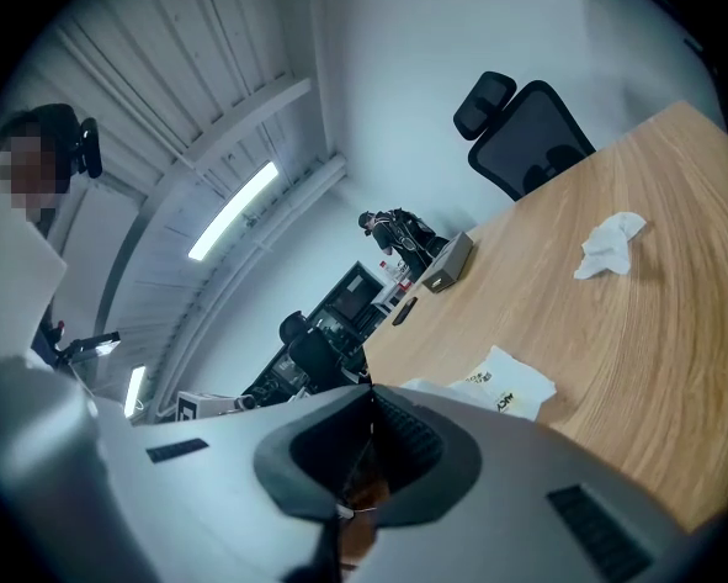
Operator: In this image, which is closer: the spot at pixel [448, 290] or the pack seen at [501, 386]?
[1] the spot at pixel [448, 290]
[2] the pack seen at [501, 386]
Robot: [2]
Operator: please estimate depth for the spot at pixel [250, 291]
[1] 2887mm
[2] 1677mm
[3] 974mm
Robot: [1]
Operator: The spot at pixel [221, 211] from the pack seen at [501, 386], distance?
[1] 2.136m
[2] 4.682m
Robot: [1]
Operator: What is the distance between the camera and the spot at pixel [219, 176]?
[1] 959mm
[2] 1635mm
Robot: [2]
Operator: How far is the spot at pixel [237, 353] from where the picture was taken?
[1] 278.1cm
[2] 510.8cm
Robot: [1]
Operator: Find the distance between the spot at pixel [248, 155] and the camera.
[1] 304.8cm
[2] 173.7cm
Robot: [2]
